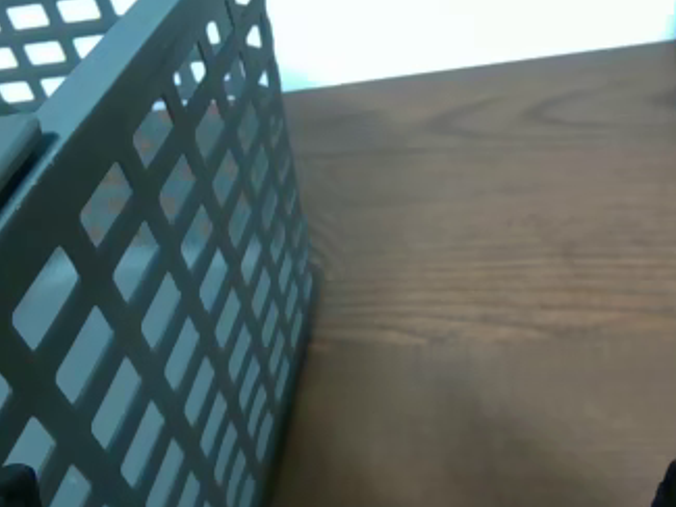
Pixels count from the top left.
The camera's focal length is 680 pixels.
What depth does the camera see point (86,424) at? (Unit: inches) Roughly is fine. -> 7 in
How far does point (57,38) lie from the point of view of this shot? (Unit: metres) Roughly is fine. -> 0.41 m
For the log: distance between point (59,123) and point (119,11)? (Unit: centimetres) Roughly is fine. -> 27 cm
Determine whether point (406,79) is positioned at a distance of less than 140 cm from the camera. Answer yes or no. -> yes
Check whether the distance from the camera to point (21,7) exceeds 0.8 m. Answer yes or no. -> no
